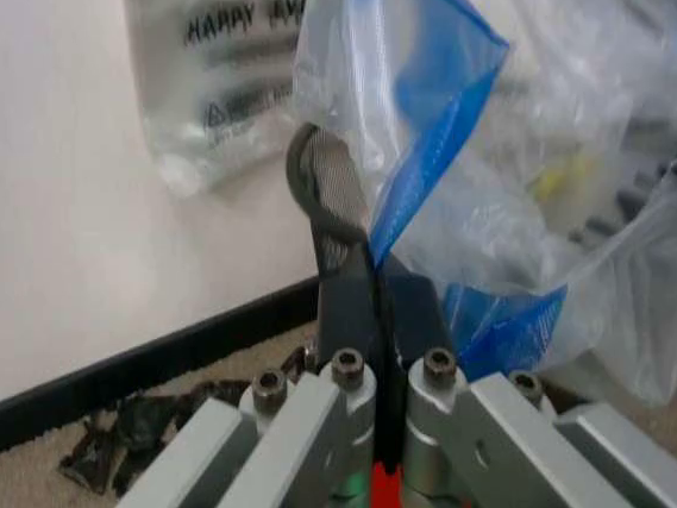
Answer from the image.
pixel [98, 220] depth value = 0.396 m
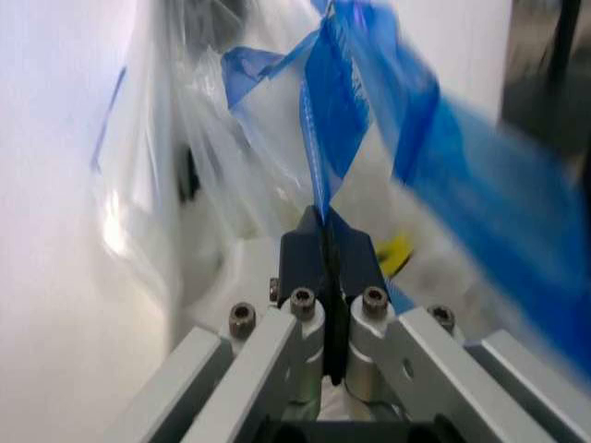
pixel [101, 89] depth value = 0.211 m
